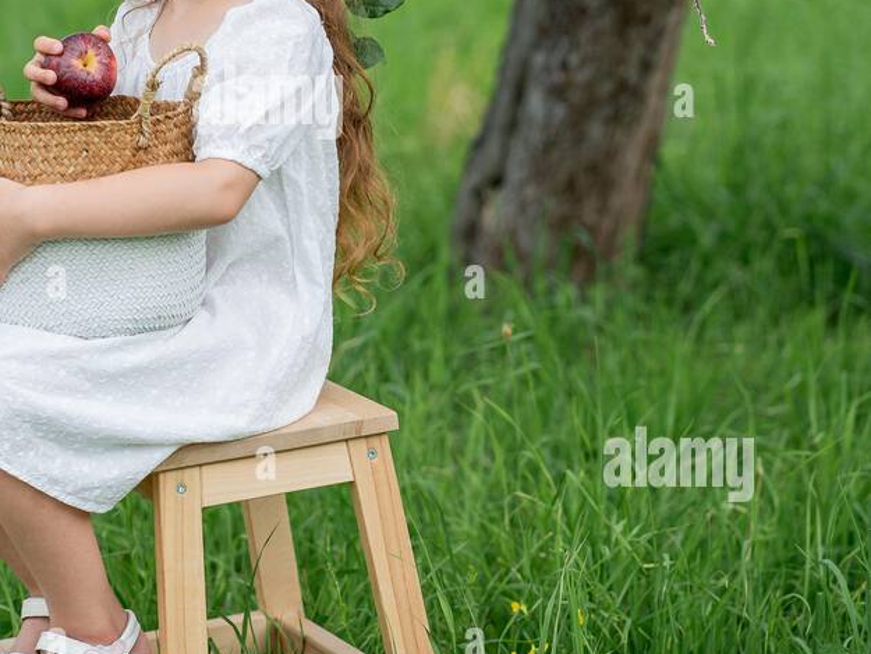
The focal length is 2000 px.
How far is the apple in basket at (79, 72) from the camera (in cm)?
233.2
